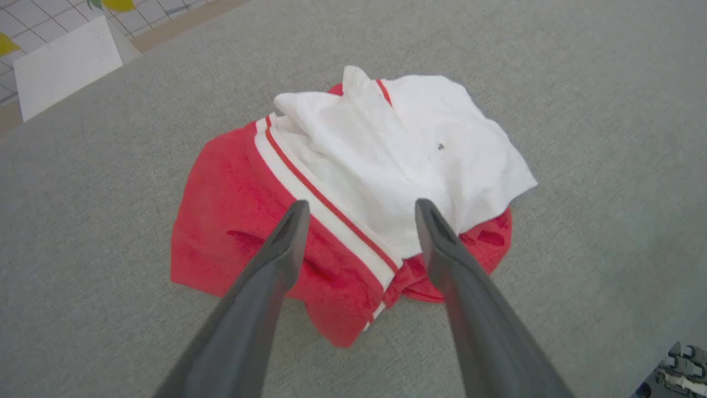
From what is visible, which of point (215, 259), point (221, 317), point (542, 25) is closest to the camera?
point (221, 317)

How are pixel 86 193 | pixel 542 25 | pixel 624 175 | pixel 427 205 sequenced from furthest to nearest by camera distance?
pixel 542 25 → pixel 624 175 → pixel 86 193 → pixel 427 205

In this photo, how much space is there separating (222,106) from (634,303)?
1.170 ft

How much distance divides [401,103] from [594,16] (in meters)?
0.281

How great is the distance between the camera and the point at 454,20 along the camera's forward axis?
0.255 m

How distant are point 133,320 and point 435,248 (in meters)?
0.200

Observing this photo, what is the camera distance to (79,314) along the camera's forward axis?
0.169 metres

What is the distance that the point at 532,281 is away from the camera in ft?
0.625

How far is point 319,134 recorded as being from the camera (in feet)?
0.495

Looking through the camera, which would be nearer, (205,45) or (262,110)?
(262,110)

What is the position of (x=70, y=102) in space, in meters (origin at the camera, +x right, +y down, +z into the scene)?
(-0.245, -0.076, 0.223)

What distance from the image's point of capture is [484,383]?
54 mm

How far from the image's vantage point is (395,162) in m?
0.150

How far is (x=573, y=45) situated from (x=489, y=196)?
21.9cm

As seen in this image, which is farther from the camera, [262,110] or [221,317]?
[262,110]

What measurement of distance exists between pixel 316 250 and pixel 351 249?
18mm

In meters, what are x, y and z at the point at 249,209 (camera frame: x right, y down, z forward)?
(-0.057, 0.011, 0.152)

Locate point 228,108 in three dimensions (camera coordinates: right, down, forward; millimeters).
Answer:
(-100, -66, 218)

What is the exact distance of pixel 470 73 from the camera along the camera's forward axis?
235 mm

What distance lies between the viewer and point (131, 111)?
0.713 feet

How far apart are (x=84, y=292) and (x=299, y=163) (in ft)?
0.570

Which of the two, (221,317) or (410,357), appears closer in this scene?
(221,317)

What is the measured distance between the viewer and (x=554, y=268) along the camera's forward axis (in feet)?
0.636
